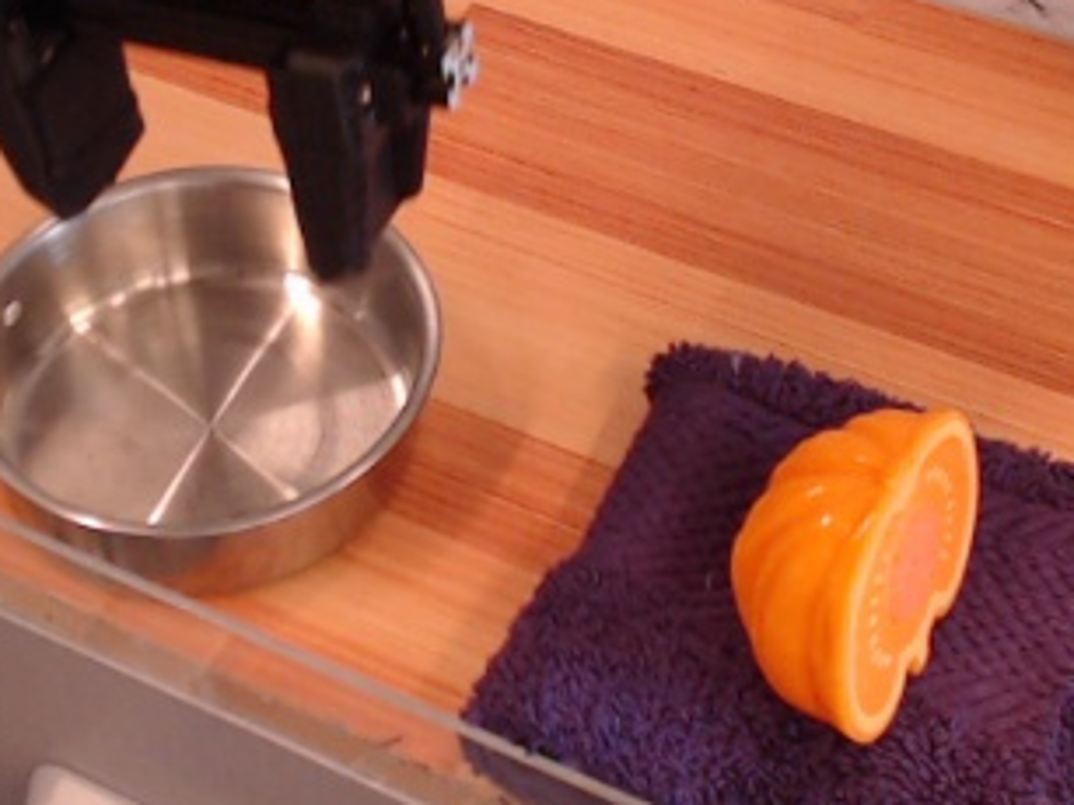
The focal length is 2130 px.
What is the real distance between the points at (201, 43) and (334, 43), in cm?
3.1
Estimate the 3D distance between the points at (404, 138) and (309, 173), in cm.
2.6
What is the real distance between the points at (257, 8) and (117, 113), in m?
0.058
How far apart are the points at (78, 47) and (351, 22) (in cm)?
6.8
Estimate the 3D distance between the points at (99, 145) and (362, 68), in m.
0.078
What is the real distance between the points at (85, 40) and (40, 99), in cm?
1.5
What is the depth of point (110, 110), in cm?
37.7
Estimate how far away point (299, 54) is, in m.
0.317
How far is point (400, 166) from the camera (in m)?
0.357
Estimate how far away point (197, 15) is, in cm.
33.3
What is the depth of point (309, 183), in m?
0.334
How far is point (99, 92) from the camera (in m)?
0.373
